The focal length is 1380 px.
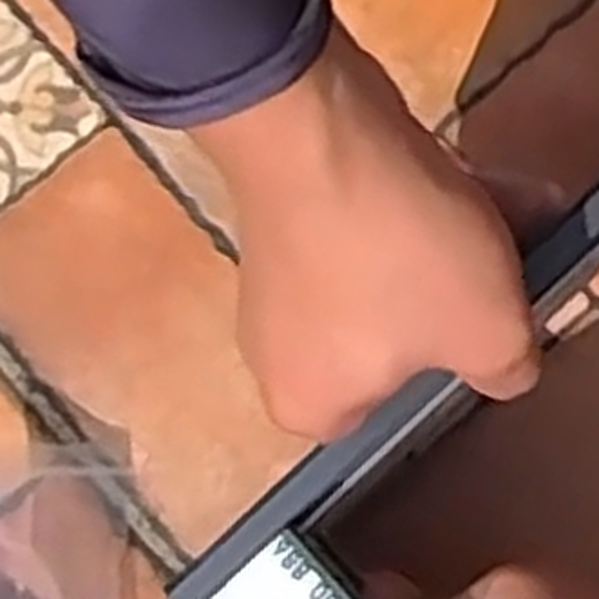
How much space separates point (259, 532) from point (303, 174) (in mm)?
130

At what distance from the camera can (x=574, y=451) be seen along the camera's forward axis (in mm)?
547

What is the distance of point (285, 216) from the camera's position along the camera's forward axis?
1.119 feet

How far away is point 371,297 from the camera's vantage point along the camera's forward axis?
0.349 metres

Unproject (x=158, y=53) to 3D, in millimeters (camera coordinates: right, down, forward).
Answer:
(-30, -53, 296)

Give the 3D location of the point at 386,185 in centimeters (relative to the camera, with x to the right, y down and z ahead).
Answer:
(2.1, -2.8, 33.3)

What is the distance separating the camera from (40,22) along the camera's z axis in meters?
0.595

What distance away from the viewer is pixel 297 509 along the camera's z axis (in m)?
0.410

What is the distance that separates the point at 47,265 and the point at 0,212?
0.030 metres

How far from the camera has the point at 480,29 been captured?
0.577 metres

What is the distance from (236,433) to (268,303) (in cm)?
20.0

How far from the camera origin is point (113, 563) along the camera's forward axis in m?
0.552

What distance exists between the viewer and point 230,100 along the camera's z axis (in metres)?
0.304

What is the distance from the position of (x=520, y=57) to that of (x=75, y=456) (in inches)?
9.69

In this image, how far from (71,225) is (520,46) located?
203 mm

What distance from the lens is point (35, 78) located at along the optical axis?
1.934ft

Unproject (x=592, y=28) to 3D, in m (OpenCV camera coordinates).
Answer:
(0.124, -0.115, 0.574)

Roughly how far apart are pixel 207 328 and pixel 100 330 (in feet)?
0.145
